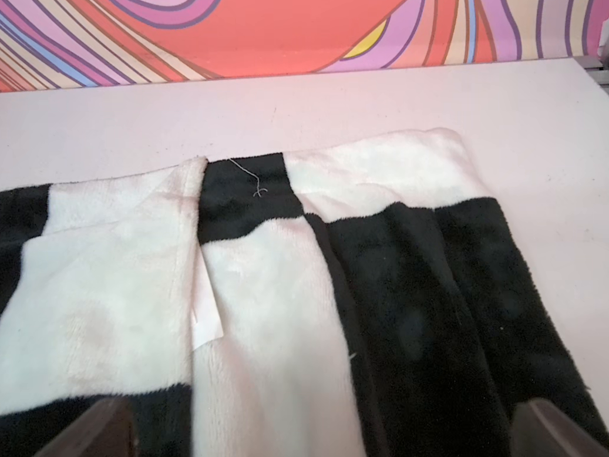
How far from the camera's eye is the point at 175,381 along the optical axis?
7.70 inches

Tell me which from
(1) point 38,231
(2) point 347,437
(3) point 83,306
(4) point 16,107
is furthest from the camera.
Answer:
(4) point 16,107

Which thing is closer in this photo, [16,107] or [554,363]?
[554,363]

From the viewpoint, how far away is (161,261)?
0.799 ft

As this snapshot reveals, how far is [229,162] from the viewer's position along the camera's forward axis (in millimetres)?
295

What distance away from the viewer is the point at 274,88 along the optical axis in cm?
36.9

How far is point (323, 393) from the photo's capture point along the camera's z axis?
186 mm

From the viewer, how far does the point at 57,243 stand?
262 mm

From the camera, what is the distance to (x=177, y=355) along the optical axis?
0.20 meters

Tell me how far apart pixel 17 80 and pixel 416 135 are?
1.409 ft

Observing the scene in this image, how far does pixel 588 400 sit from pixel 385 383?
0.285 ft

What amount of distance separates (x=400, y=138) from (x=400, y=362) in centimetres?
16.7

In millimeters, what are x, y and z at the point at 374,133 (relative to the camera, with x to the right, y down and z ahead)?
(57, -71, 309)

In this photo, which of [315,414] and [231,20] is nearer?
[315,414]

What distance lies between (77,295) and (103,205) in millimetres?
70

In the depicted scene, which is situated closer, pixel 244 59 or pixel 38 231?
pixel 38 231

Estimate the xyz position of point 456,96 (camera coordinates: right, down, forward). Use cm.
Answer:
(13.6, -11.0, 33.4)

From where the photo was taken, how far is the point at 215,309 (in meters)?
0.22

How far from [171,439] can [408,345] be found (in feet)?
0.36

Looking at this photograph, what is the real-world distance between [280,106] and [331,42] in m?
0.11

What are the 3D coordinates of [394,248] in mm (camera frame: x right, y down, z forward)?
(53, 10, 227)

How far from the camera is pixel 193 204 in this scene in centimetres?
27.2

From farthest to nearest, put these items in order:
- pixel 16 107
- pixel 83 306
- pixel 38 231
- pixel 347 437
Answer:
pixel 16 107 > pixel 38 231 > pixel 83 306 > pixel 347 437
